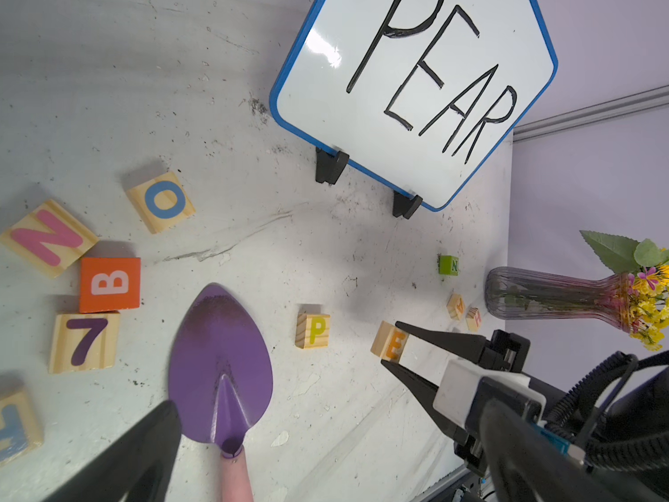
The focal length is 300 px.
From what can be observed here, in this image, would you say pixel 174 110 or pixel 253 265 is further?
pixel 253 265

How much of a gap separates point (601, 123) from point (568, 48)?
0.786 ft

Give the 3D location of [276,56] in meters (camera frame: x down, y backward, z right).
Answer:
(-0.168, -0.277, -0.054)

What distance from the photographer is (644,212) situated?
63.1cm

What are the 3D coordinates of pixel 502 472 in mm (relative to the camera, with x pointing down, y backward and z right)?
(59, -86, 48)

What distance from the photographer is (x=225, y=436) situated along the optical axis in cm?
21.2

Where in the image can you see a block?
(454, 306)

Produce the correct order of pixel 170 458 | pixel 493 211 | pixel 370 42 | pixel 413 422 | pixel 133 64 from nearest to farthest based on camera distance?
pixel 170 458 → pixel 133 64 → pixel 370 42 → pixel 413 422 → pixel 493 211

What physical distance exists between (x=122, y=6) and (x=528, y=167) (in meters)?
0.887

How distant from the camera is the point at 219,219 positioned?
0.783ft

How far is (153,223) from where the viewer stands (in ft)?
0.637

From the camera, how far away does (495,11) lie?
274 mm

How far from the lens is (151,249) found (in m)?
0.206

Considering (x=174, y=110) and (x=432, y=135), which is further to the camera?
(x=432, y=135)

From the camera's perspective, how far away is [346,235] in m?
0.340

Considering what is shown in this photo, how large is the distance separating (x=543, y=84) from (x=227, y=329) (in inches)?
17.13

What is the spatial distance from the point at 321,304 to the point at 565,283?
1.646ft

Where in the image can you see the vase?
(562, 293)

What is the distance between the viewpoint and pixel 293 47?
8.81 inches
